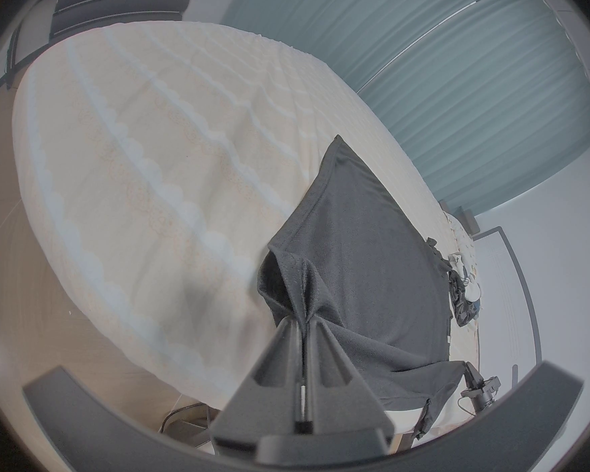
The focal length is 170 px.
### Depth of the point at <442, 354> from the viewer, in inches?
Approx. 11.3 inches.

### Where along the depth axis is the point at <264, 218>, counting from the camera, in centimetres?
Approx. 16.0 centimetres.

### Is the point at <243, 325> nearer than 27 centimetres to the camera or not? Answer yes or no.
Yes.

